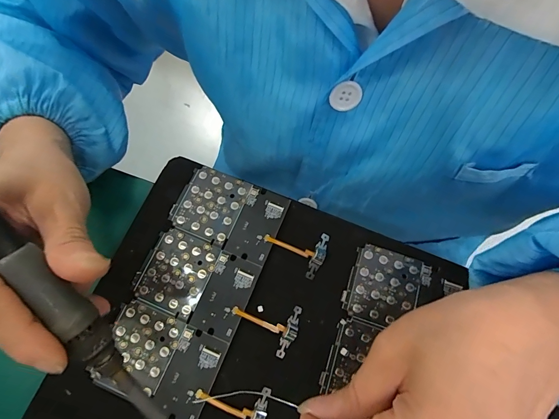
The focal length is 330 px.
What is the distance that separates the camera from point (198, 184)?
0.252m

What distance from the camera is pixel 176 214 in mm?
244

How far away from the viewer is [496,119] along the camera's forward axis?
7.00 inches

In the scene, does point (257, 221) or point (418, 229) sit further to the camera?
point (418, 229)

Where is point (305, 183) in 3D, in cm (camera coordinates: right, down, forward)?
(2.3, -2.3, 29.9)

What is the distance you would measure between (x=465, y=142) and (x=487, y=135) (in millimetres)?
11

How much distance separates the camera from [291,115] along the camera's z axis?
0.230m

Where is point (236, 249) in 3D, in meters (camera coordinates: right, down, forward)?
(-0.032, 0.030, 0.239)

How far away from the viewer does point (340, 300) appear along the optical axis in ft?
0.767

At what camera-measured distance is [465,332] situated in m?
0.134

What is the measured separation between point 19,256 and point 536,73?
24.5 centimetres

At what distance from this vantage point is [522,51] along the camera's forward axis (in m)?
0.154

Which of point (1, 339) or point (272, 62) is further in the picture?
point (272, 62)

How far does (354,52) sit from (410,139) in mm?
65

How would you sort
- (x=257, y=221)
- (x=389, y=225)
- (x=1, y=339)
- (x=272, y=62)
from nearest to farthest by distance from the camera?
(x=1, y=339), (x=272, y=62), (x=257, y=221), (x=389, y=225)

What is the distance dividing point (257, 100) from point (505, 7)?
14.4 centimetres

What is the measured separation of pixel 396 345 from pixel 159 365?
5.98 inches

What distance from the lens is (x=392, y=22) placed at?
0.166 meters

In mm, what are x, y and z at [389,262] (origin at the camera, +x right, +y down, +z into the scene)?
(79, 39, 241)

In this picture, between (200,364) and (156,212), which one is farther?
(156,212)

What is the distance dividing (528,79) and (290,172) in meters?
0.171

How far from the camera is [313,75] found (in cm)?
20.5

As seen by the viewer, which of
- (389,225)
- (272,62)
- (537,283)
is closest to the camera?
(537,283)
